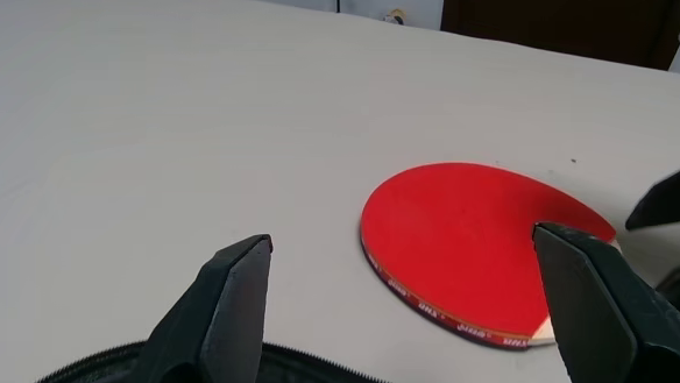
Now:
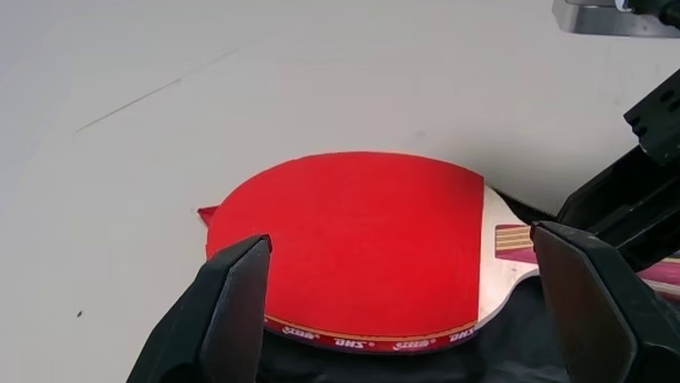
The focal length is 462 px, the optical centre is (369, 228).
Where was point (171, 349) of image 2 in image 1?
on the gripper
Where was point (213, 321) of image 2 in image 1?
on the gripper
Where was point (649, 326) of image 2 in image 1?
on the gripper
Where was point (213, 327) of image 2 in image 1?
on the gripper
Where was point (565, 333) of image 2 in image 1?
on the gripper
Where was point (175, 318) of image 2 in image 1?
on the gripper
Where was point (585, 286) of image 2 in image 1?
on the gripper
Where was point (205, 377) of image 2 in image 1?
on the gripper
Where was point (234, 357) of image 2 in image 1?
on the gripper
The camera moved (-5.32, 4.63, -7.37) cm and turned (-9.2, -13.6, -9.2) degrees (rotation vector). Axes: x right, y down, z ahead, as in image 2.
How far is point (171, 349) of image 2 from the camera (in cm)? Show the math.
In image 1: it moves with the camera, so can't triangulate
Depth ≈ 7.7 cm
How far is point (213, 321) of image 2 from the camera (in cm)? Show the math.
In image 1: it moves with the camera, so can't triangulate
Depth ≈ 8.4 cm
